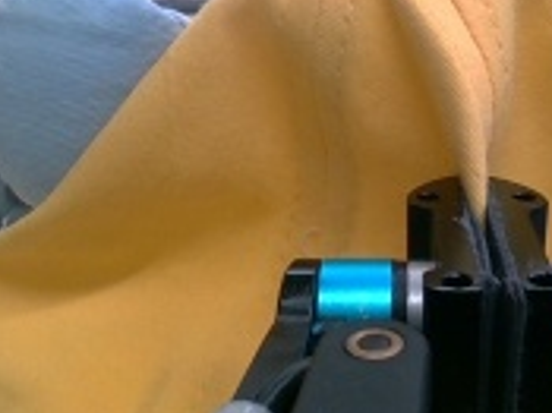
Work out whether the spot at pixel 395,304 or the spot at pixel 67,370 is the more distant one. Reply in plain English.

Of the spot at pixel 395,304 and the spot at pixel 67,370, the one farther from the camera is the spot at pixel 67,370.

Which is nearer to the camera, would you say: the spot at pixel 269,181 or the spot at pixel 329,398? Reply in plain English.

For the spot at pixel 269,181 versus the spot at pixel 329,398, closer to the camera is the spot at pixel 329,398.

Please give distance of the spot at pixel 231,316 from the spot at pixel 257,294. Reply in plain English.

The 3D distance between the spot at pixel 231,316 and the spot at pixel 257,294 comes to 0.7 cm.

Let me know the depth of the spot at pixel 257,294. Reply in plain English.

Relative to the camera, the spot at pixel 257,294 sits at a depth of 14.5 cm.

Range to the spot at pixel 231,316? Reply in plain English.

From the lens, the spot at pixel 231,316 is about 14.4 cm away.

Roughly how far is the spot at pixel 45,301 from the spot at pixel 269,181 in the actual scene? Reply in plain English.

distance from the spot at pixel 45,301 to the spot at pixel 269,181 is roughly 5.2 cm

